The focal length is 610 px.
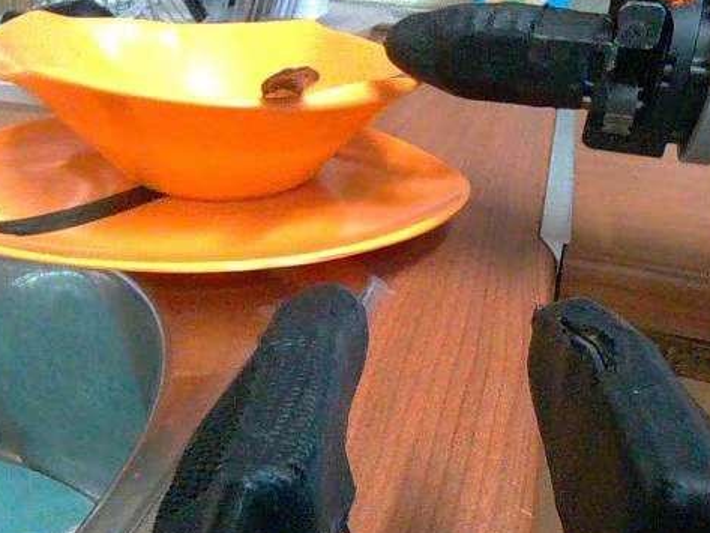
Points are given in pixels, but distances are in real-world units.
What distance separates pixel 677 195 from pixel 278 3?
0.445m

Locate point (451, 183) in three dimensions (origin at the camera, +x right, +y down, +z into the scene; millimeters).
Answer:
(43, -36, 269)

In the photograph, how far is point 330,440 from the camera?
0.068m

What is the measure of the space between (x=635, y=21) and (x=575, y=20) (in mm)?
19

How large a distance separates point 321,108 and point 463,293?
8.5cm

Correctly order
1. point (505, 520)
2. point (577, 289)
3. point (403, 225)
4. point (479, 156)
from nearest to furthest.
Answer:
point (505, 520), point (403, 225), point (577, 289), point (479, 156)

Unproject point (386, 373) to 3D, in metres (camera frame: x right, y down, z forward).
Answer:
(0.010, 0.033, 0.189)

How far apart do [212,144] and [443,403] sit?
0.118 meters

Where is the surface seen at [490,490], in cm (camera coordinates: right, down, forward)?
(3.5, 5.7, 15.3)

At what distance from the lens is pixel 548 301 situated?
0.229 metres

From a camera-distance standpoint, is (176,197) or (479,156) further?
(479,156)

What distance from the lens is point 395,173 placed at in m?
0.289

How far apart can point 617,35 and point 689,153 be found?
0.154ft

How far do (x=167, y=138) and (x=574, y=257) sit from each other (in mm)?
176

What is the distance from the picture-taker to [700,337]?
0.903 ft

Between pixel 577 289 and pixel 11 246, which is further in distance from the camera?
pixel 577 289

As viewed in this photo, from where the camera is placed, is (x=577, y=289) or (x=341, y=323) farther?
(x=577, y=289)

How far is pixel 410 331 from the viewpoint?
207 millimetres

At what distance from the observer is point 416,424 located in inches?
6.77

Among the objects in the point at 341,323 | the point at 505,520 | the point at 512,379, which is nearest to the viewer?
the point at 341,323

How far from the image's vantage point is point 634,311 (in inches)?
10.77

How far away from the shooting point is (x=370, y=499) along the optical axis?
5.93 inches

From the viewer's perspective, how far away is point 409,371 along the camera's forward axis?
0.623 feet
